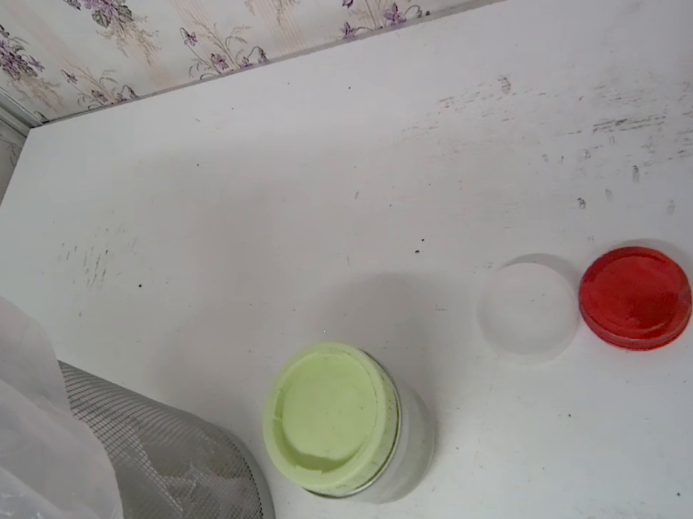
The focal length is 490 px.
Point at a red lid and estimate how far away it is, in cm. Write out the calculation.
Position in the image: (636, 291)
Endpoints: (635, 247), (635, 349)
Size in the image = 349 - 247 = 102 px
Actual size ≈ 6.5 cm
Distance from the camera = focal length · actual size / size in the image = 490 · 6.5 / 102 = 31.2 cm
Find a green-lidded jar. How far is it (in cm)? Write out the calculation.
Position in the image: (347, 432)
Endpoints: (300, 485), (391, 377)
Size in the image = √((391 - 300)² + (485 - 377)²) = 141 px
Actual size ≈ 7.5 cm
Distance from the camera = focal length · actual size / size in the image = 490 · 7.5 / 141 = 26.1 cm
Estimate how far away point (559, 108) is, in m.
0.40
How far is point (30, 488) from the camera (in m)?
0.17
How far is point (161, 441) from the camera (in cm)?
31.9
